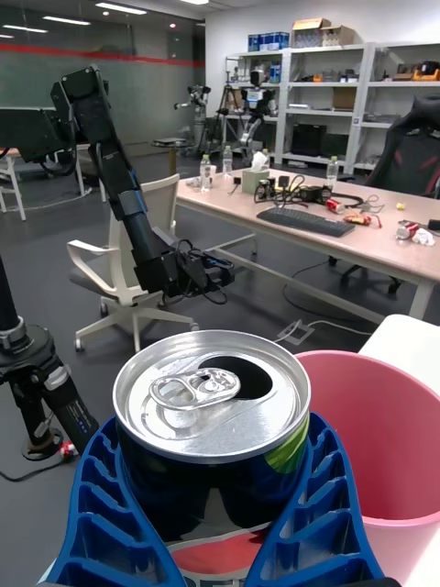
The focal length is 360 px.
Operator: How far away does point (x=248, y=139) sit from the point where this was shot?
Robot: Approximately 17.3 feet
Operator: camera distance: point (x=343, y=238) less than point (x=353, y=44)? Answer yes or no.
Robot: Yes
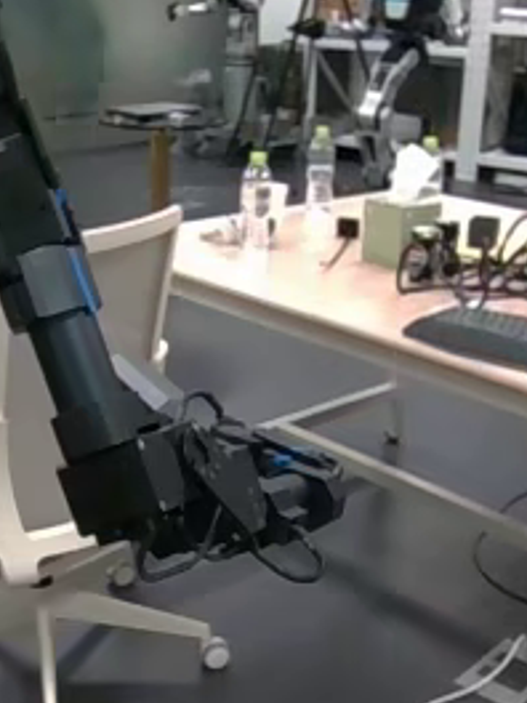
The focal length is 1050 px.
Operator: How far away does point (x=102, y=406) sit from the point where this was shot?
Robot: Approximately 1.4 feet
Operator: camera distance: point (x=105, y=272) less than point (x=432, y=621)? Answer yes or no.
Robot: Yes
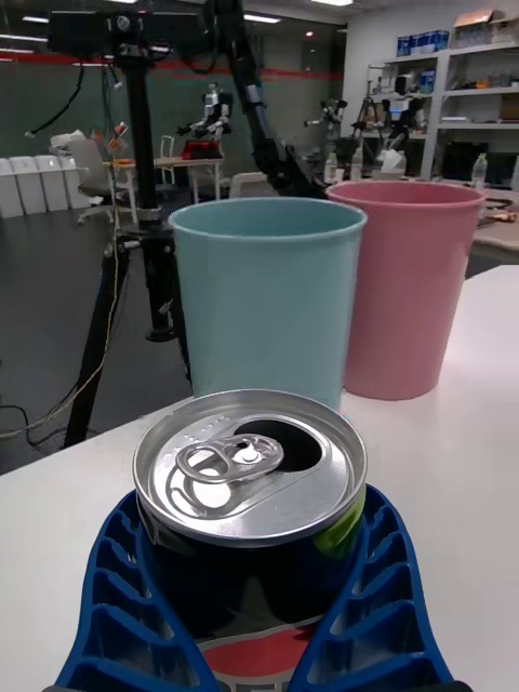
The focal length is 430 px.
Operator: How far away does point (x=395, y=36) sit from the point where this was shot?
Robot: Approximately 22.1 feet
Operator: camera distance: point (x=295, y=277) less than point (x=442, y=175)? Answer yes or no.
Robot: Yes
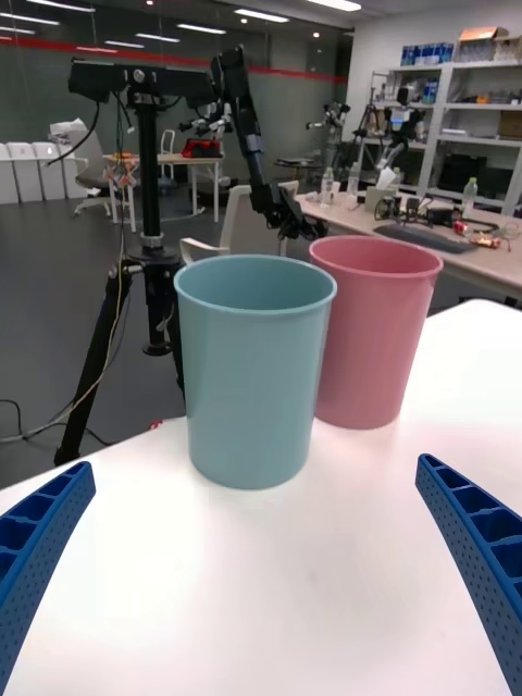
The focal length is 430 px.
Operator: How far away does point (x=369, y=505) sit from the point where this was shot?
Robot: Approximately 1.5 feet
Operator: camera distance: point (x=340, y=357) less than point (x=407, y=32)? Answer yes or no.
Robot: Yes
